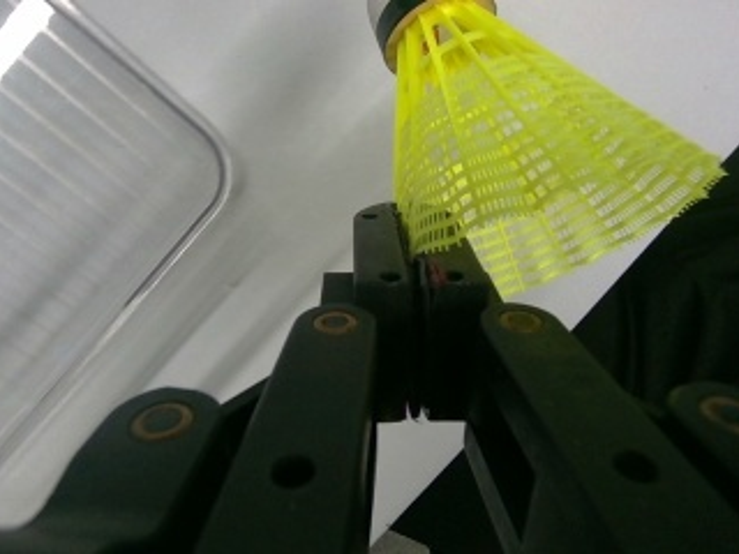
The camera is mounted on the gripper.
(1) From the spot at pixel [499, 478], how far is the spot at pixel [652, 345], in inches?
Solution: Somewhere around 9.9 inches.
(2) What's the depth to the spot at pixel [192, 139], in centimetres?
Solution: 15.7 centimetres or so.
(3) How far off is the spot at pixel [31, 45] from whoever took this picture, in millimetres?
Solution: 143 millimetres, roughly.
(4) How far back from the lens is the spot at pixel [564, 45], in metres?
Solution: It's 0.176 metres away.
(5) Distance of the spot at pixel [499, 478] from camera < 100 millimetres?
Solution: Yes
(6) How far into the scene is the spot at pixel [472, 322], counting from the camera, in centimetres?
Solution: The camera is 8.7 centimetres from the spot at pixel [472, 322].
